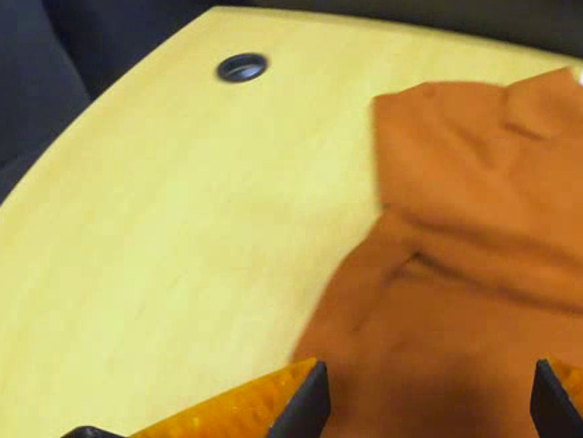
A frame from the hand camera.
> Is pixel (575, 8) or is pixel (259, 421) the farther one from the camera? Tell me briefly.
Pixel (575, 8) is the farther one.
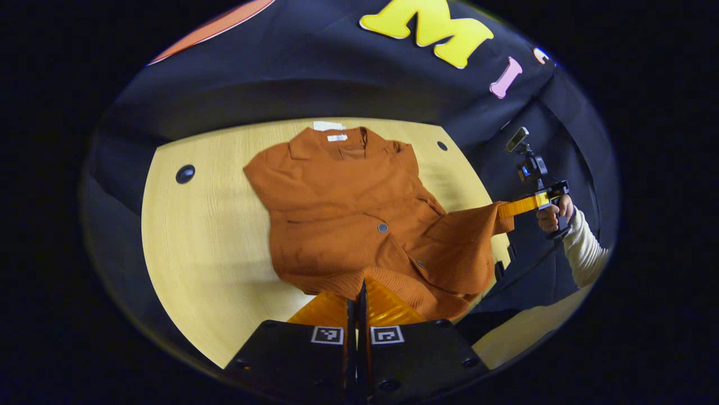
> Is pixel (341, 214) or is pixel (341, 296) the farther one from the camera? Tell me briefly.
Pixel (341, 214) is the farther one.
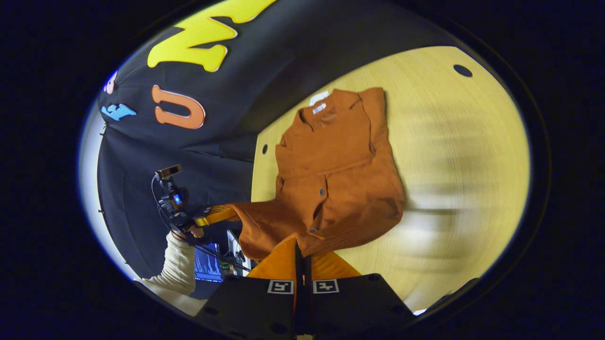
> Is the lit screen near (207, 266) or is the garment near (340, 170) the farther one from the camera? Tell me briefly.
The lit screen is the farther one.
